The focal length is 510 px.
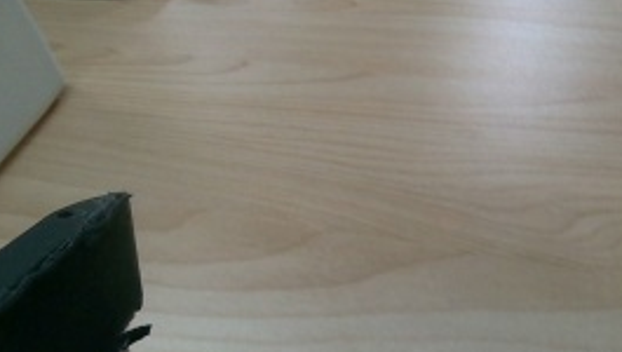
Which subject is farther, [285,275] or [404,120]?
[404,120]

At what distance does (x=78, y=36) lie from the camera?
0.312 m

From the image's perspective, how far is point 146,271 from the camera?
20.0 centimetres

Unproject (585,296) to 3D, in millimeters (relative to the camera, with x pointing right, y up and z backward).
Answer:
(95, -42, -169)

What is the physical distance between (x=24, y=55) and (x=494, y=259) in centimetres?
22.5

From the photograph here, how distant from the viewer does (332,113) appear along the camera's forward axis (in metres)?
0.243

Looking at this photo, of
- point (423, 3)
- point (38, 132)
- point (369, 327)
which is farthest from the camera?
point (423, 3)

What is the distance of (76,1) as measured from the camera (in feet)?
1.113

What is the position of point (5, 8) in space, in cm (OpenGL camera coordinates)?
(-13.2, 7.3, -23.1)

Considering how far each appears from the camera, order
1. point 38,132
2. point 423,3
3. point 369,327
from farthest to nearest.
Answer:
point 423,3 > point 38,132 > point 369,327

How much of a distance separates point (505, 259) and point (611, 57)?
0.135m

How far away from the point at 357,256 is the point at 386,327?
0.030 meters

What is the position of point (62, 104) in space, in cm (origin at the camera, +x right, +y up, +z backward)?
(-12.8, 3.7, -27.2)

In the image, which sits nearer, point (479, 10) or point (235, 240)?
point (235, 240)

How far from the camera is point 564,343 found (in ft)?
0.524

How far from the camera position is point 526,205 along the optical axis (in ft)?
0.641

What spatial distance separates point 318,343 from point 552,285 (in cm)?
8.4

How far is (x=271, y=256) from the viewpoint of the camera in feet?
0.643

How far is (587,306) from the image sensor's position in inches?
6.55

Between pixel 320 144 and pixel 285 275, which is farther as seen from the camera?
pixel 320 144

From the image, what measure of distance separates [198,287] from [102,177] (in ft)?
0.258

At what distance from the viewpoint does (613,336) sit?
0.159 metres

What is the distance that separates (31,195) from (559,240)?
22.2cm
